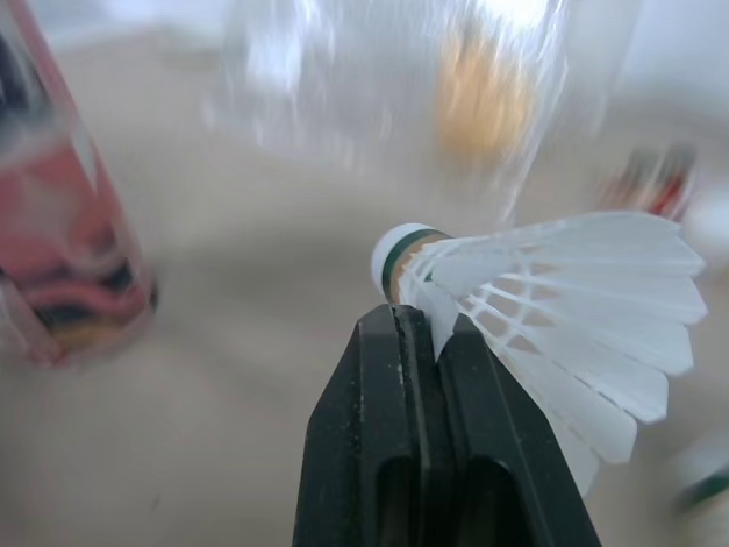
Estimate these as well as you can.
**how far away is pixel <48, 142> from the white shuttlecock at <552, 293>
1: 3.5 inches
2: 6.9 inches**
2

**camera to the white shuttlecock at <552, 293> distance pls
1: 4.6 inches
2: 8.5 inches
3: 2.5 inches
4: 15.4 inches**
1

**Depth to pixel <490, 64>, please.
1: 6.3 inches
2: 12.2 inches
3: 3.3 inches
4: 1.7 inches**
2

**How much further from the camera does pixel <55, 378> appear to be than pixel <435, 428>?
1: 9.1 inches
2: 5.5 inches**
2

